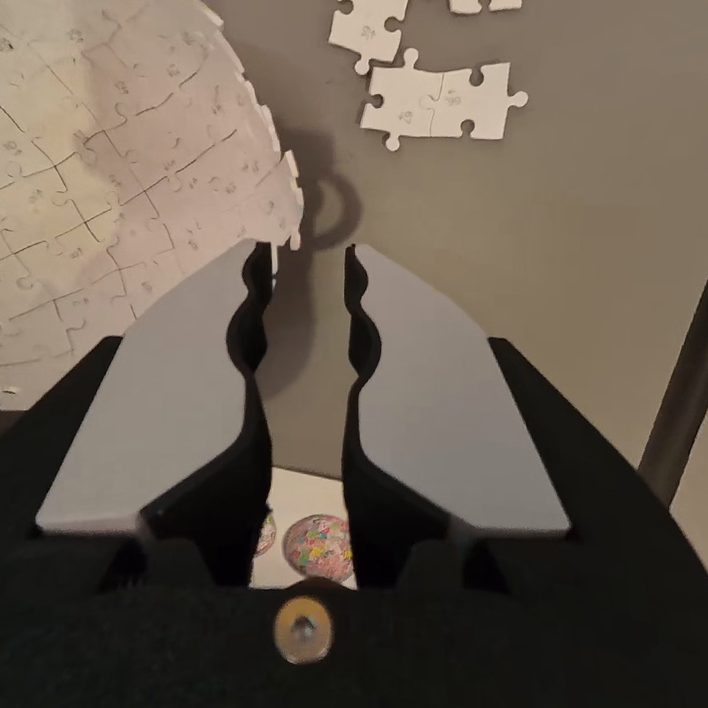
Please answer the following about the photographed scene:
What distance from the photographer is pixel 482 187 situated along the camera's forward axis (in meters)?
0.211

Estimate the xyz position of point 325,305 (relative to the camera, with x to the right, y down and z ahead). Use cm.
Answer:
(-1.5, -2.5, 23.0)

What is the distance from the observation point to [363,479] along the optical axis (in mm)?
74

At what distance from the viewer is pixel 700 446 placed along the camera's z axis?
278mm

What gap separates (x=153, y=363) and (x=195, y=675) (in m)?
0.050

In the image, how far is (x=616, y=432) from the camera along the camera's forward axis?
27.2 centimetres

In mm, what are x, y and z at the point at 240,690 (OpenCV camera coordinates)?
(-11, 30, 49)

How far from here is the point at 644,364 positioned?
0.835 ft

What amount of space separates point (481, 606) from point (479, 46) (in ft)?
0.655

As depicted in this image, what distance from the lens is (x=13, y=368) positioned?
0.156 m

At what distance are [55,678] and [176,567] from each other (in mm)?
15

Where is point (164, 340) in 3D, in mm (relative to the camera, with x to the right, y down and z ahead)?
(-36, -3, 89)

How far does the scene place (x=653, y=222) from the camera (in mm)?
223

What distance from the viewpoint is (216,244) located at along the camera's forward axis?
17.9 cm

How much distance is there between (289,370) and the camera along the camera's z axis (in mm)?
243
